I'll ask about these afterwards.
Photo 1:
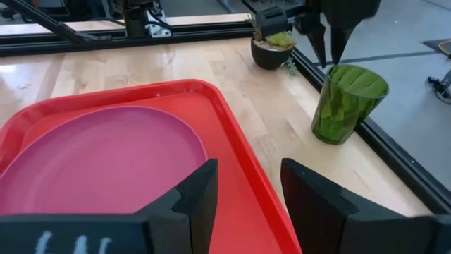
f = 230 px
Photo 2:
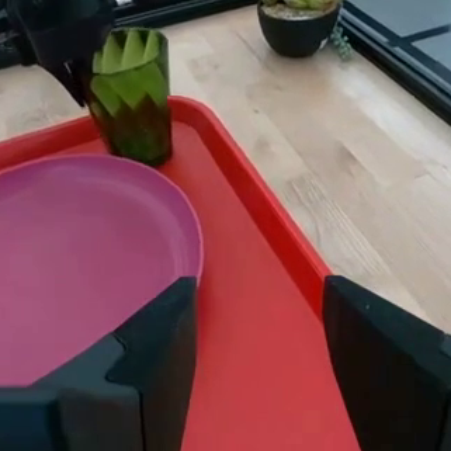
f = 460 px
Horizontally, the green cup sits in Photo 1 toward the right.
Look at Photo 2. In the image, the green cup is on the left.
